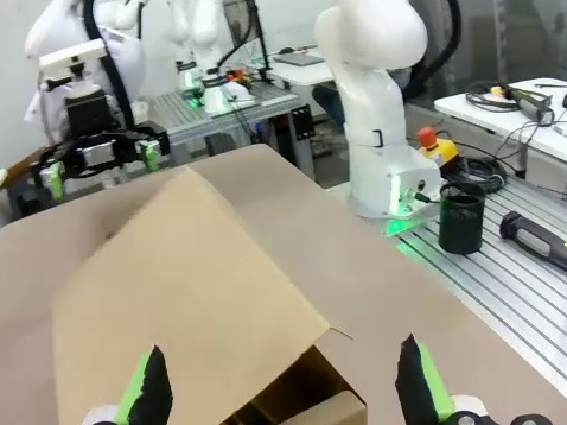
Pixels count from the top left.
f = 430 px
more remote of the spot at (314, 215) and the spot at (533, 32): spot at (533, 32)
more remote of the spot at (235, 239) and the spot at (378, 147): spot at (378, 147)
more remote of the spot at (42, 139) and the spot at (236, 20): spot at (42, 139)
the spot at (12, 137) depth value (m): 2.66
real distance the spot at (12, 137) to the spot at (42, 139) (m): 0.23
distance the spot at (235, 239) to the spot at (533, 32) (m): 3.00
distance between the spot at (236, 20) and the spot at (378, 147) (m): 1.90
